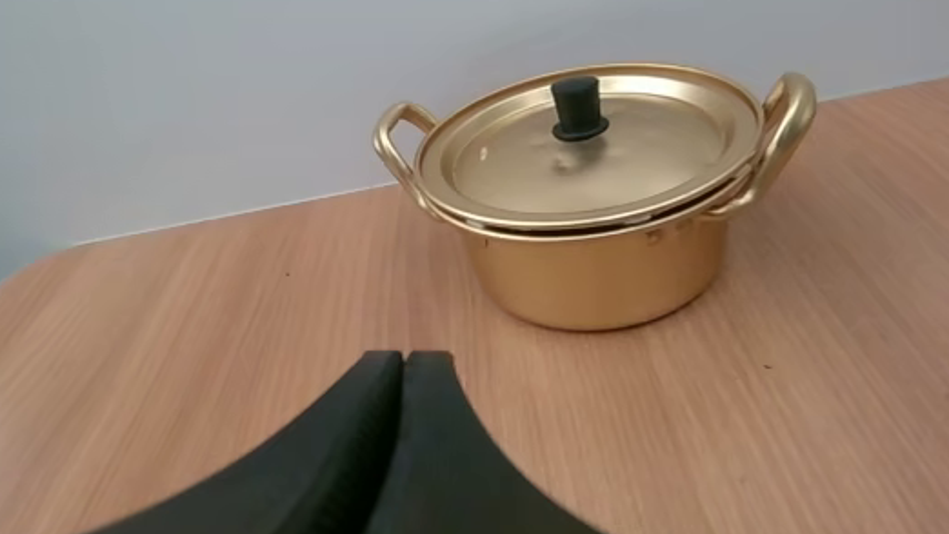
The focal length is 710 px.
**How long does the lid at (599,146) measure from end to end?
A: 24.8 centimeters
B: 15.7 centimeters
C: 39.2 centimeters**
B: 15.7 centimeters

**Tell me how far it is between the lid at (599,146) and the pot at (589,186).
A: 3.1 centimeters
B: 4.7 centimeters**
A: 3.1 centimeters

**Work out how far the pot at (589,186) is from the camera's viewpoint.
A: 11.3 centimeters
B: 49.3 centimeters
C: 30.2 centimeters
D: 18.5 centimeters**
C: 30.2 centimeters

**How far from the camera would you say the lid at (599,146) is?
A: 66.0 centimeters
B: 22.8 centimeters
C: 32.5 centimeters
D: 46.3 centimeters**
C: 32.5 centimeters

